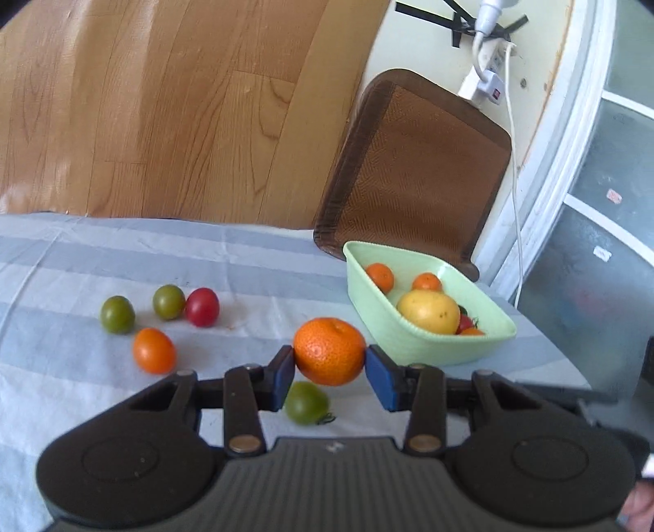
What distance separates the small orange fruit at (x=154, y=350) from the camera?
0.164 m.
How far does the brown woven mat at (x=413, y=163) lie from the point of view of this shot?
0.467 m.
I'd like to know how much farther the wooden board at (x=163, y=102) is than the red tomato at (x=202, y=307) from where the camera is.
0.081 m.
How far off is the small orange fruit at (x=154, y=350) from the pale green bowl at (x=409, y=340)?
0.189 m.
does the large yellow fruit at (x=429, y=312) exceed 0.6 m in distance from the camera
(Y/N)
N.
